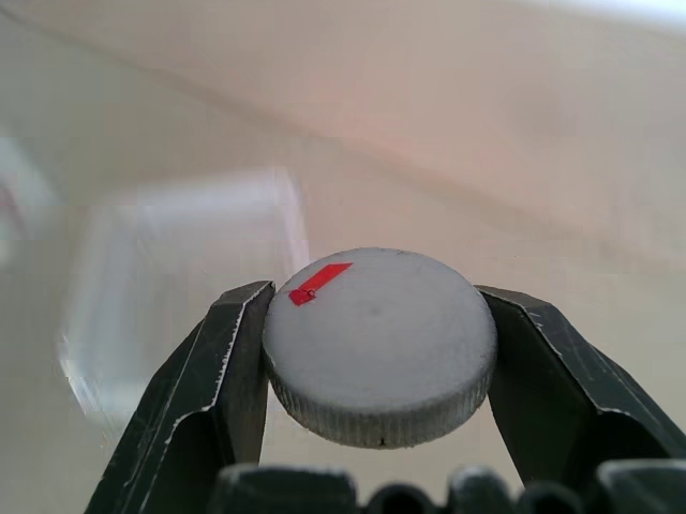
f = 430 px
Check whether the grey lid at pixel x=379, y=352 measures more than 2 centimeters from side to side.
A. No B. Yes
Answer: B
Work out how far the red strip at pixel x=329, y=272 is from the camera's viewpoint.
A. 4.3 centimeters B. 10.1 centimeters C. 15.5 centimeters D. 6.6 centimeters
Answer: B
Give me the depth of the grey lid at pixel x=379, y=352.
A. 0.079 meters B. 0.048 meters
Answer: A
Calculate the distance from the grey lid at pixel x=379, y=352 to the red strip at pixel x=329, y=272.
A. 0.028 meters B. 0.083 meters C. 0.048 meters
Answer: A
